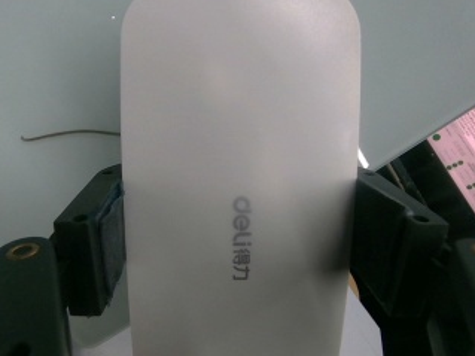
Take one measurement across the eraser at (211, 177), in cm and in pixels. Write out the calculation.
Actual size ≈ 6.3 cm
Endpoints: (124, 177), (356, 177)
Size in the image = 356 − 124 = 232 px
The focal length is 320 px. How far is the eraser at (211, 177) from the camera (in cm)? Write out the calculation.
Depth = focal length × actual size ÷ size in the image = 320 × 6.3 ÷ 232 = 8.7 cm
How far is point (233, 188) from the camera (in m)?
0.087
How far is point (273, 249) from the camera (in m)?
0.089
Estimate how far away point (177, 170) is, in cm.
8.7
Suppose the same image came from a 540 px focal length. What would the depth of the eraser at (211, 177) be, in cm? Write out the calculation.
Depth = focal length × actual size ÷ size in the image = 540 × 6.3 ÷ 232 = 14.7 cm
